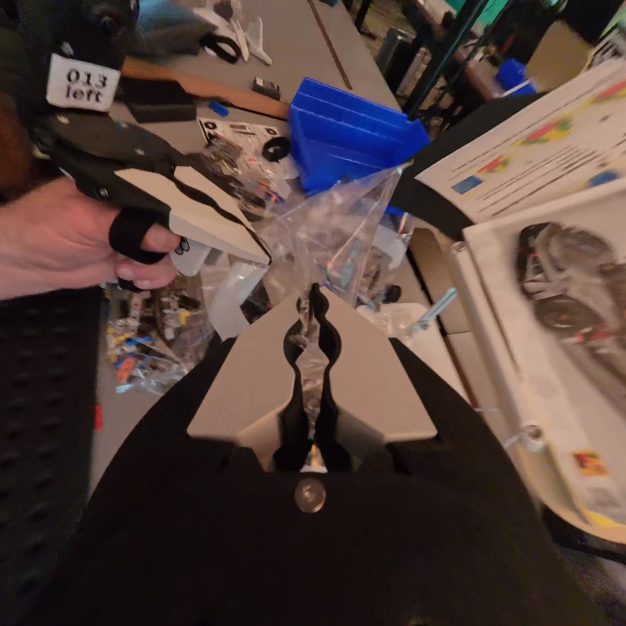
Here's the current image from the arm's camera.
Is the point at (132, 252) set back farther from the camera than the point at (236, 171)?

no

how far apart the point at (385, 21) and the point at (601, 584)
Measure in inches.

221.2

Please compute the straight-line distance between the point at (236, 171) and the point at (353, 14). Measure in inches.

180.3

